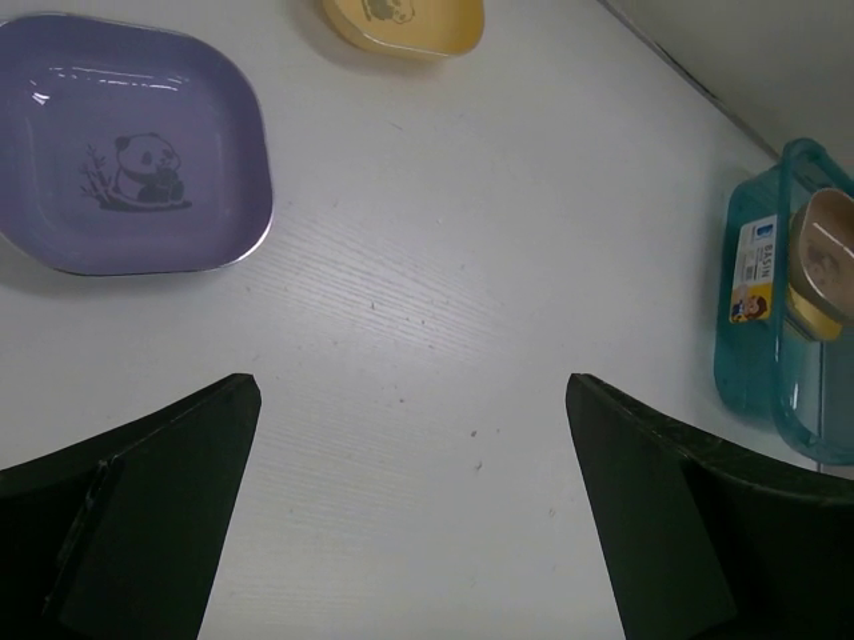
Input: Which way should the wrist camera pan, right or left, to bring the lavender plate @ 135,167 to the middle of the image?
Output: Left.
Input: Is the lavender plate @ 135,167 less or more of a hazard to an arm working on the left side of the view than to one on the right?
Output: More.
